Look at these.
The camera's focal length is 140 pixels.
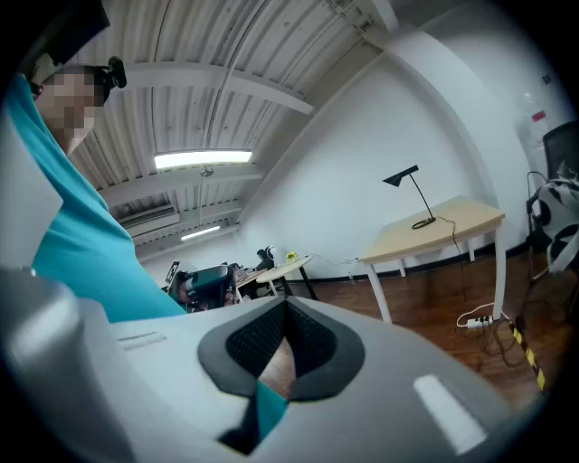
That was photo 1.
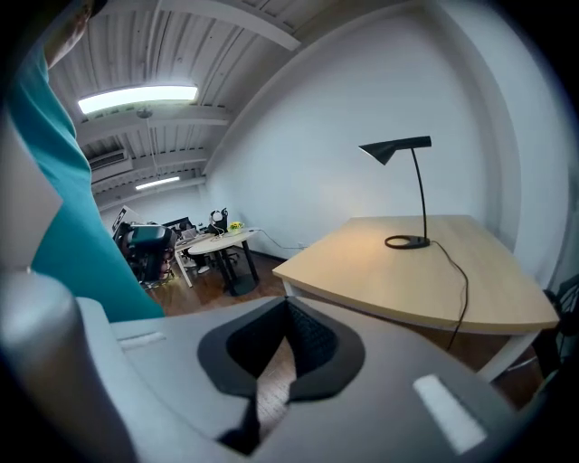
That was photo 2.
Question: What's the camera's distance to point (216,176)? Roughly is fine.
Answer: 3.8 m

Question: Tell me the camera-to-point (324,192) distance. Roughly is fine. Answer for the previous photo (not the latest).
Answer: 2.5 m

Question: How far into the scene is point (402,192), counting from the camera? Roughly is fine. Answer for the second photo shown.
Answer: 1.0 m

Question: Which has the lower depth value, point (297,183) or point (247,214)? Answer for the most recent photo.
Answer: point (297,183)

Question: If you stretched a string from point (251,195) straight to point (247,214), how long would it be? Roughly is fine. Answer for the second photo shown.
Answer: 0.5 m

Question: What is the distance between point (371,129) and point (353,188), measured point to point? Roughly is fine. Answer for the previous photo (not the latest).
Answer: 1.0 m

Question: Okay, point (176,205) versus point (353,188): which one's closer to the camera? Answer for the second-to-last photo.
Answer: point (353,188)

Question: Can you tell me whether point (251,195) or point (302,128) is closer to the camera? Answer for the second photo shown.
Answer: point (302,128)

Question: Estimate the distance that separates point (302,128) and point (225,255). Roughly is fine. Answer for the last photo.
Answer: 2.2 m

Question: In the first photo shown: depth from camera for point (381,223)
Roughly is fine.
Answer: 1.9 m

